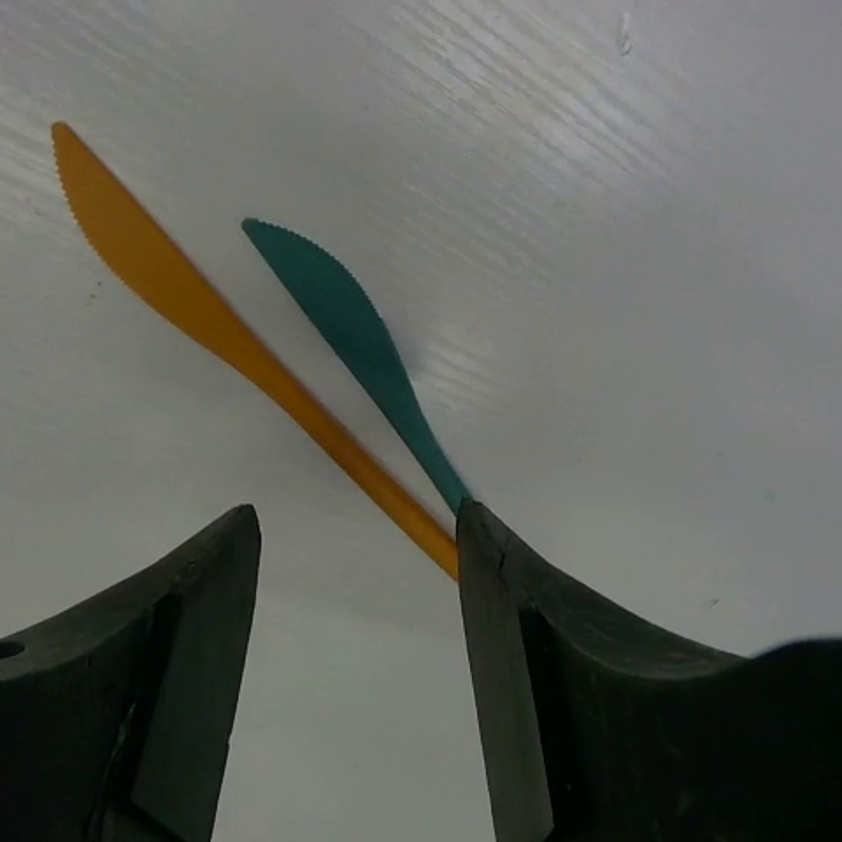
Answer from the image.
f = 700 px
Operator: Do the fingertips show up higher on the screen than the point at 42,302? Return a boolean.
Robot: False
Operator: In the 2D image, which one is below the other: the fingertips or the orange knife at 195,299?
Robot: The fingertips
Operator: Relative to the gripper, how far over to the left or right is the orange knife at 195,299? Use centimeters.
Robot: Left 3.7 centimeters
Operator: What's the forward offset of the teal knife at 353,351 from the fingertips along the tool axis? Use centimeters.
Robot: Approx. 4.1 centimeters
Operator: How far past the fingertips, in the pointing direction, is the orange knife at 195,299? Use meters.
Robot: Approx. 0.042 meters
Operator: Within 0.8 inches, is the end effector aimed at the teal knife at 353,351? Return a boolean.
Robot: True
